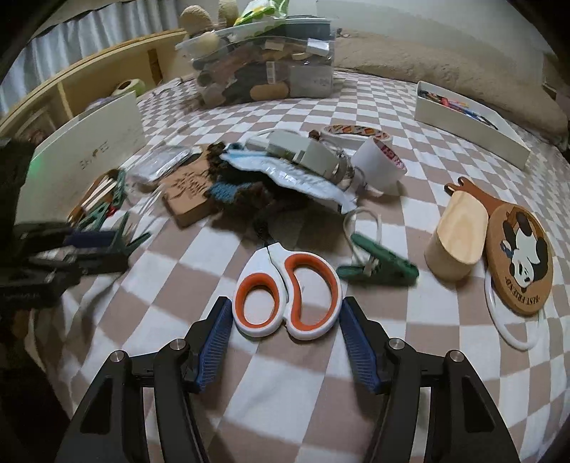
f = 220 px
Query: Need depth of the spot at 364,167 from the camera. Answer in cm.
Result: 15.8
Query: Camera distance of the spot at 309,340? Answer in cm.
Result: 10.7
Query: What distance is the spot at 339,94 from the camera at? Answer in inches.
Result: 16.3
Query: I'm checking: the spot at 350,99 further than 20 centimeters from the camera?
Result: Yes.
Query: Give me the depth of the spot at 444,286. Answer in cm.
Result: 11.7
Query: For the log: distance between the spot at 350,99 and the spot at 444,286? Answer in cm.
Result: 43.2
